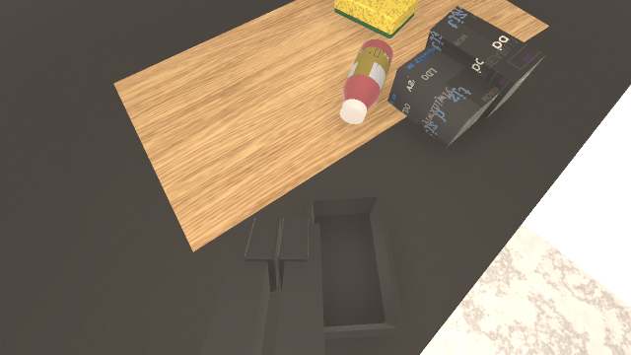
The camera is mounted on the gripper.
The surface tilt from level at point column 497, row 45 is 10°.
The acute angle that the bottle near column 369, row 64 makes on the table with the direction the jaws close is 69°.
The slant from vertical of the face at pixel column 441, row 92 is 89°.
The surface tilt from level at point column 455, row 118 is 89°.
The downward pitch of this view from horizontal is 65°.
